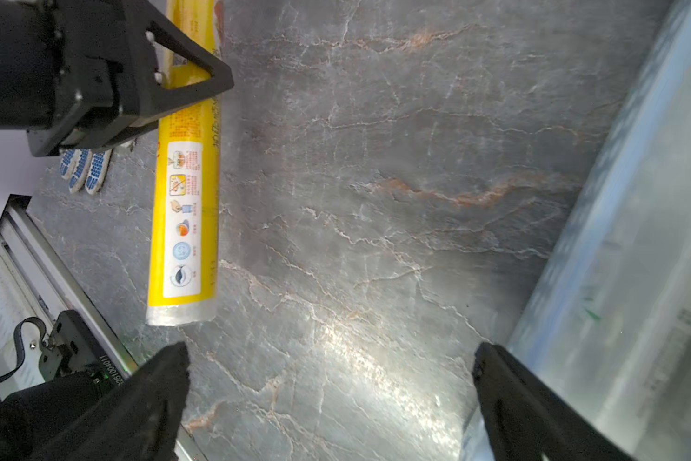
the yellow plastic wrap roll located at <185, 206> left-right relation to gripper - left
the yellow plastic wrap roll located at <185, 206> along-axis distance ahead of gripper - 4.1in
